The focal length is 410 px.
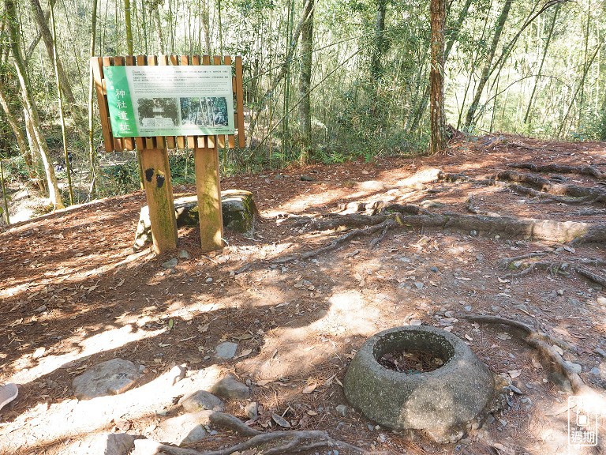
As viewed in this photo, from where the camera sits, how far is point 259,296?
415cm

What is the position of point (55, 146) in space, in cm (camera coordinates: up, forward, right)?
(302, 1514, -923)

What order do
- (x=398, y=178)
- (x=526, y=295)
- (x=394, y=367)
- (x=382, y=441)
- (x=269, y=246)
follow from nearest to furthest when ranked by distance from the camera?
(x=382, y=441)
(x=394, y=367)
(x=526, y=295)
(x=269, y=246)
(x=398, y=178)

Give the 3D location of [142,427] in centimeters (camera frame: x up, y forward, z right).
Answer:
(-131, 266, -105)

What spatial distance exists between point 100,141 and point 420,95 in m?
8.64

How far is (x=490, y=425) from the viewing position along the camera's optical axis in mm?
2537

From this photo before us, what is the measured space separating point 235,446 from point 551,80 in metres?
22.1

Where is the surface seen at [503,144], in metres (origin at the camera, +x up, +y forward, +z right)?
(1.89, 9.30, 4.61)

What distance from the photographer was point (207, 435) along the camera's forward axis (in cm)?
256

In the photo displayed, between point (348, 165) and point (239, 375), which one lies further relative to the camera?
point (348, 165)

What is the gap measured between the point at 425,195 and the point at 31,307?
549cm

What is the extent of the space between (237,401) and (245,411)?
0.13m

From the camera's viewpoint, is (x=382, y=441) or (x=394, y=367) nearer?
(x=382, y=441)

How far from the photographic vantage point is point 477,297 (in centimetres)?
384

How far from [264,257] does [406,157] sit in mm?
5326

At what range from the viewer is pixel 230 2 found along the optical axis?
28.2 feet

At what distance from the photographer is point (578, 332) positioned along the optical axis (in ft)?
10.6

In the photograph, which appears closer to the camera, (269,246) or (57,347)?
(57,347)

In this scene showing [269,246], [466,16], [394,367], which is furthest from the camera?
[466,16]

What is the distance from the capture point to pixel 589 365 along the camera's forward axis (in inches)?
114

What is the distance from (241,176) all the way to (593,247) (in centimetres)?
609

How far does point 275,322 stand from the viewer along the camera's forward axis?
3742mm

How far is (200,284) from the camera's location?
441 centimetres
